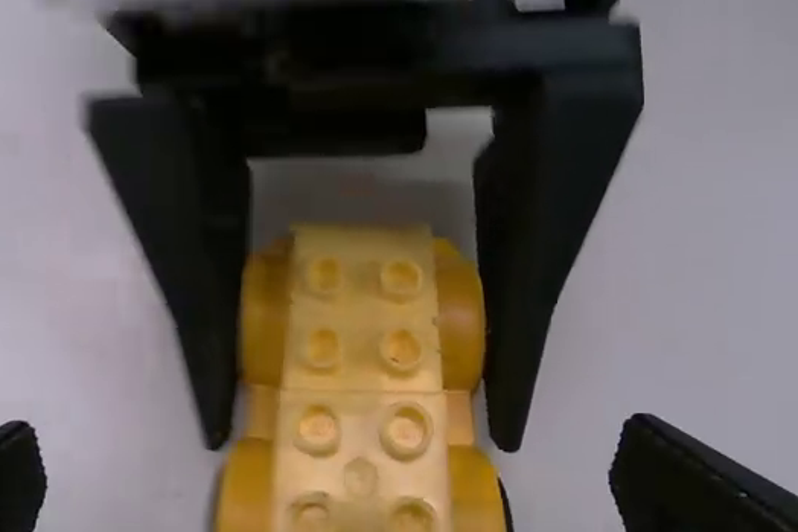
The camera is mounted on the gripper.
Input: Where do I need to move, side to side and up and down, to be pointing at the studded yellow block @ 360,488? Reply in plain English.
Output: Adjust 6 mm right and 17 mm down.
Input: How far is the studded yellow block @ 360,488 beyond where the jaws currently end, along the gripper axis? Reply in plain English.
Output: 8 mm ahead.
